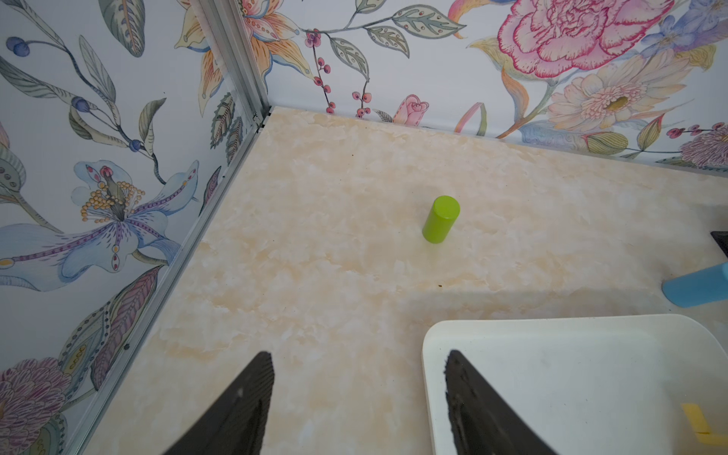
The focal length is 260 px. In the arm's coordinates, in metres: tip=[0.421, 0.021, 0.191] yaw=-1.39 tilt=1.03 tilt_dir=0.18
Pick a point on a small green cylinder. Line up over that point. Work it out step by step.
Small green cylinder: pixel (446, 207)
Going straight down, the gripper lands at: (359, 382)
Gap right in the picture ≈ 0.094 m
Gap up in the picture ≈ 0.153 m
Picture right, in the arm's axes = (cos(yaw), sin(yaw)) = (cos(-1.39), sin(-1.39)) = (0.180, -0.984)
Picture up, in the arm's axes = (-sin(yaw), cos(yaw)) = (0.984, 0.180)
Move = gap right * picture right + gap up * picture up = 0.094 * (0.180, -0.984) + 0.153 * (0.984, 0.180) = (0.167, -0.065) m
Target = tip + move = (0.421, 0.021) + (0.167, -0.065) = (0.588, -0.044) m
Length of the move = sqrt(0.167^2 + (-0.065)^2) = 0.179 m
Lined up before the move (within 0.02 m)? 0.179 >= 0.02, so no
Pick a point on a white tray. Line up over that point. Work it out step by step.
White tray: pixel (597, 380)
Going straight down, the gripper lands at: (359, 382)
Gap right in the picture ≈ 0.234 m
Gap up in the picture ≈ 0.002 m
Picture right, in the arm's axes = (cos(yaw), sin(yaw)) = (cos(-1.39), sin(-1.39)) = (0.180, -0.984)
Picture up, in the arm's axes = (-sin(yaw), cos(yaw)) = (0.984, 0.180)
Move = gap right * picture right + gap up * picture up = 0.234 * (0.180, -0.984) + 0.002 * (0.984, 0.180) = (0.044, -0.230) m
Target = tip + move = (0.421, 0.021) + (0.044, -0.230) = (0.465, -0.209) m
Length of the move = sqrt(0.044^2 + (-0.230)^2) = 0.234 m
Lined up before the move (within 0.02 m)? 0.234 >= 0.02, so no
